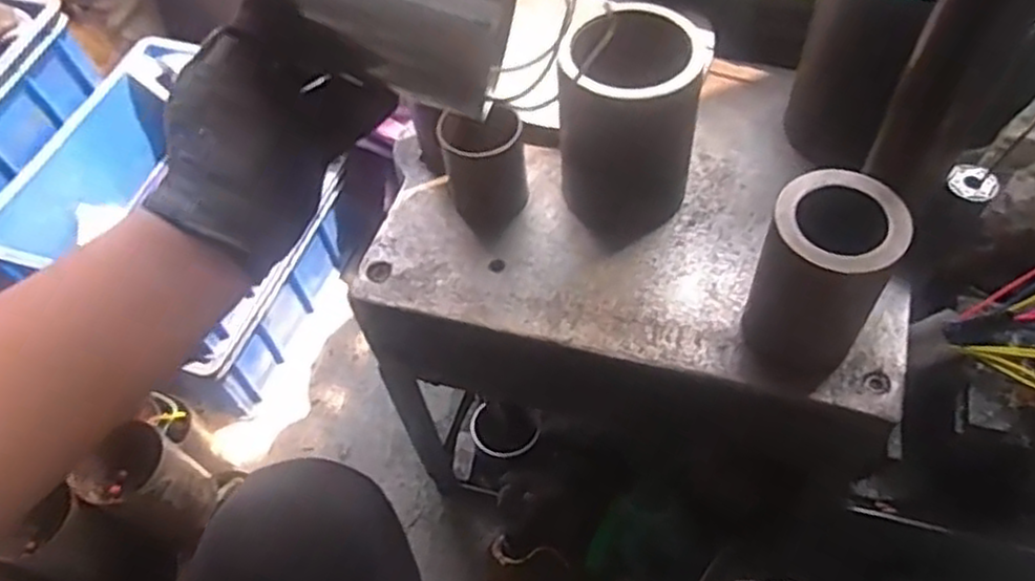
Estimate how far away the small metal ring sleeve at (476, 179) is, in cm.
65.1
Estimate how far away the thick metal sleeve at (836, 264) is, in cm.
54.8
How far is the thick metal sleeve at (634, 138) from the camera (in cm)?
62.9
